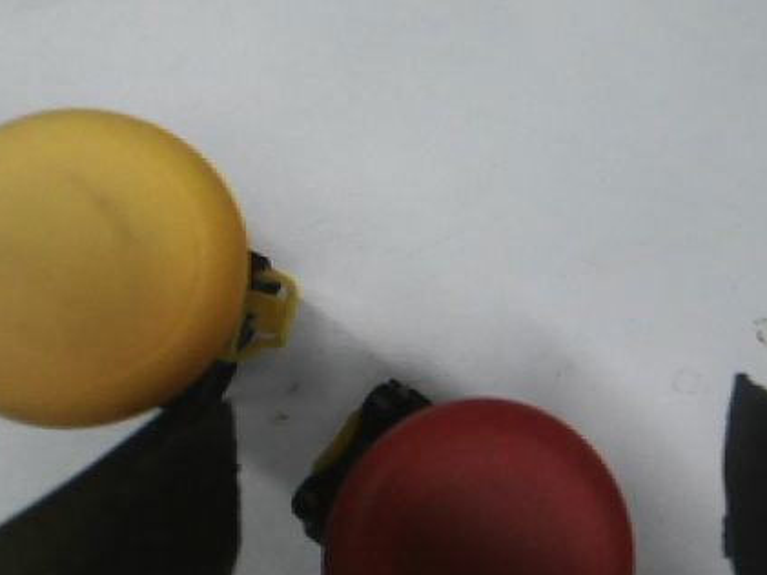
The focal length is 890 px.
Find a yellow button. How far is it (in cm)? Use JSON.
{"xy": [73, 268], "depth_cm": 10.6}
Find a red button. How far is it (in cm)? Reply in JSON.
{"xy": [481, 559], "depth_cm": 10.9}
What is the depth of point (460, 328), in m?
0.19
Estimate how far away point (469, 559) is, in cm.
10.8
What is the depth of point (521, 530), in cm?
11.0
